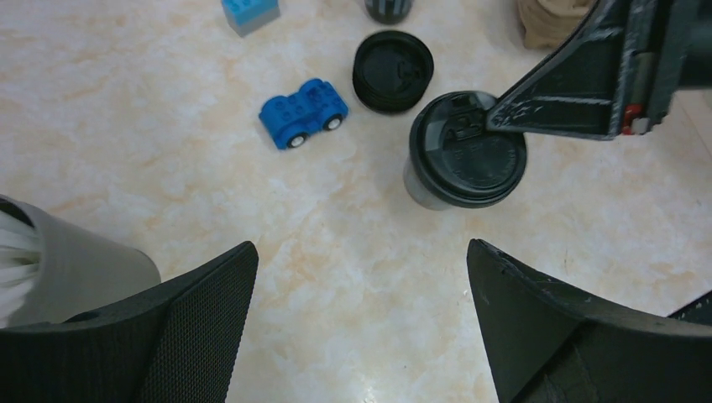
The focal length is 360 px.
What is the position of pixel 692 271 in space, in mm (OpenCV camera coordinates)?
(373, 79, 404)

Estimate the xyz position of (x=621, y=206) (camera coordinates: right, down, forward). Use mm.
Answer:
(309, 6, 427)

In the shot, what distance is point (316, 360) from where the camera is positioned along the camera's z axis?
1.146ft

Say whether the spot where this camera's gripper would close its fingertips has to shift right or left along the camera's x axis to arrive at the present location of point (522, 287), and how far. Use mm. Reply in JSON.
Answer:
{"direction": "right", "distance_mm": 43}

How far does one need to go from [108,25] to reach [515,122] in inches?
20.66

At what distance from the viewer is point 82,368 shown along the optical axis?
0.185 ft

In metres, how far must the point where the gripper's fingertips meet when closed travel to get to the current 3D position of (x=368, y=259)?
0.242

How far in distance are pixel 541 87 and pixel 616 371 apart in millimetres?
221

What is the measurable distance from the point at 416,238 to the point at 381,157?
0.104 m

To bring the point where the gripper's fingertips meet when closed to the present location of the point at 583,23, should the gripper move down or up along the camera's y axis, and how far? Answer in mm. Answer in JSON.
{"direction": "up", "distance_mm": 125}

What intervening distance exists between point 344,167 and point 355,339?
188mm

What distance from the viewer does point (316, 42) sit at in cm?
48.5

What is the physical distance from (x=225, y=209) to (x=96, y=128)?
19.0 cm

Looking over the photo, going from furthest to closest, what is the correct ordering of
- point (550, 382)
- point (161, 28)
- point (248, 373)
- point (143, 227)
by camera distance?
point (161, 28) > point (143, 227) > point (248, 373) > point (550, 382)

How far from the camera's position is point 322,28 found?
0.494 meters

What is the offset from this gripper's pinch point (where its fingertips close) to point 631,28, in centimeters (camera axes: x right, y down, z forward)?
(14.7, -11.4, 4.6)

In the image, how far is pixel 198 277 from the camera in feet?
0.333

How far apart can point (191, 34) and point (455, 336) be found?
49.3 centimetres

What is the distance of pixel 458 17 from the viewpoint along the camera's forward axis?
1.697ft

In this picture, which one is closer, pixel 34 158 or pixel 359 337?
pixel 359 337

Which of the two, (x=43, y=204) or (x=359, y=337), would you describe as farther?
(x=43, y=204)

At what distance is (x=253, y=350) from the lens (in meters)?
0.349

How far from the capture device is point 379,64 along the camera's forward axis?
16.83 inches

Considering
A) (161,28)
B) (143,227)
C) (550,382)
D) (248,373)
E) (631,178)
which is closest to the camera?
(550,382)

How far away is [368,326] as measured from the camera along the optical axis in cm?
36.4

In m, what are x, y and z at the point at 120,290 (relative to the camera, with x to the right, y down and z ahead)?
(-0.202, 0.074, 0.300)

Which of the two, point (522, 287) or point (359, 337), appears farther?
point (359, 337)
